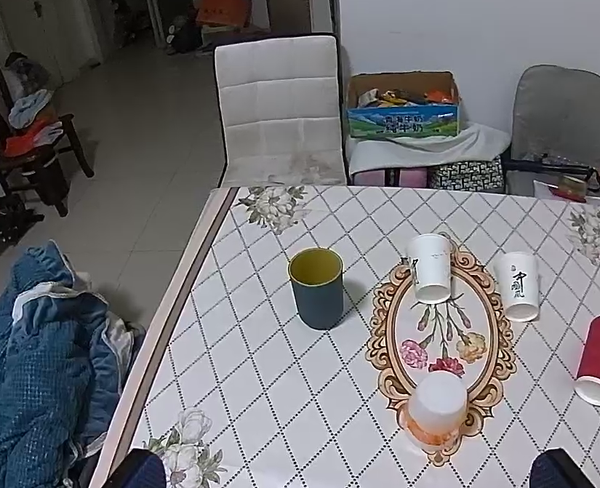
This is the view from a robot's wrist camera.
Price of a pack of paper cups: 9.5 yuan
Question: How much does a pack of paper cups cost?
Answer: A pack of paper cups costs 9.5 yuan.

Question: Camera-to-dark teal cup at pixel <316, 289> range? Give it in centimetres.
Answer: 56.8

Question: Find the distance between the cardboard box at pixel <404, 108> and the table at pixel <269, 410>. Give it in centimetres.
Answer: 101.4

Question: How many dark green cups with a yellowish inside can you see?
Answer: Just one

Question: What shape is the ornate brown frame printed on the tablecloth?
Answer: Oval

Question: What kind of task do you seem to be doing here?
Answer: Handling or arranging cups

